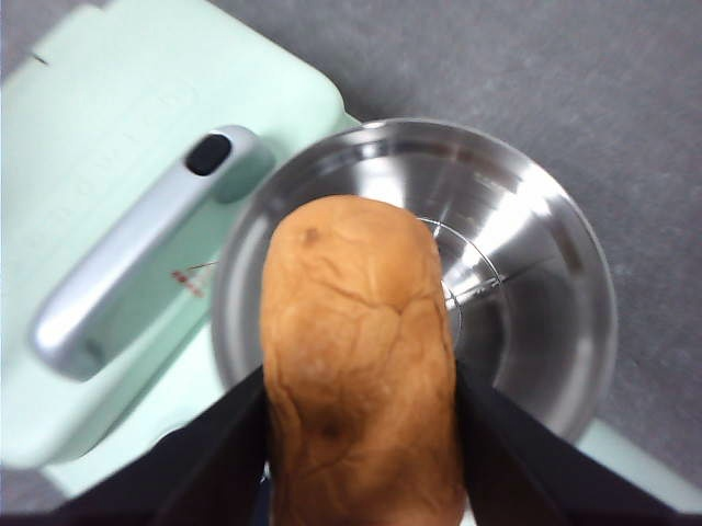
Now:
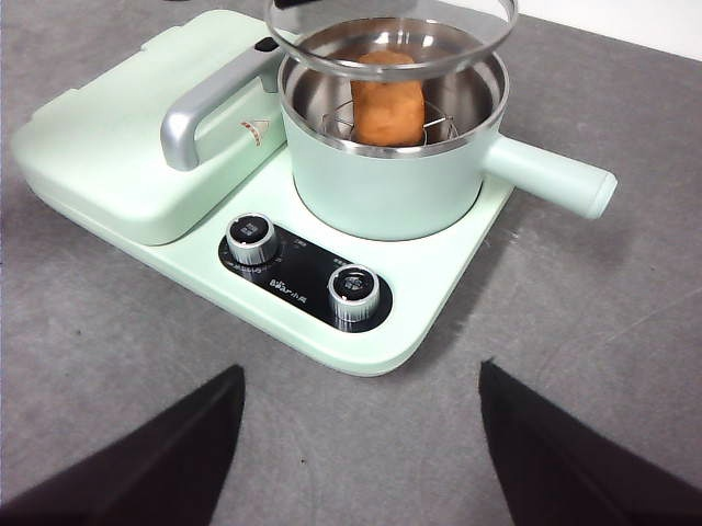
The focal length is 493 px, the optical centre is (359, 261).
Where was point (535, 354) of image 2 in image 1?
out of view
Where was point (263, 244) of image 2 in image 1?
hidden
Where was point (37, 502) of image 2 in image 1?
on the gripper
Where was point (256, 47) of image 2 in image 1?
[187, 164]
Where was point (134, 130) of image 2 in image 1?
[9, 276]
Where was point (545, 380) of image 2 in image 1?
out of view
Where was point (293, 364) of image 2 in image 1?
out of view
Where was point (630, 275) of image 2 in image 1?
out of view
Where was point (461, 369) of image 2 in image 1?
out of view
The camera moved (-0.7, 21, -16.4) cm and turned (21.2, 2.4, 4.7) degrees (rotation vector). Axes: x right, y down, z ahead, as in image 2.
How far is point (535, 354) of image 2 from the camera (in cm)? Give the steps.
Same point in image 1: out of view, so can't triangulate
Estimated depth ≈ 36.7 cm
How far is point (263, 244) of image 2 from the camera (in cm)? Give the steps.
Same point in image 1: hidden, so can't triangulate
Estimated depth ≈ 33.5 cm
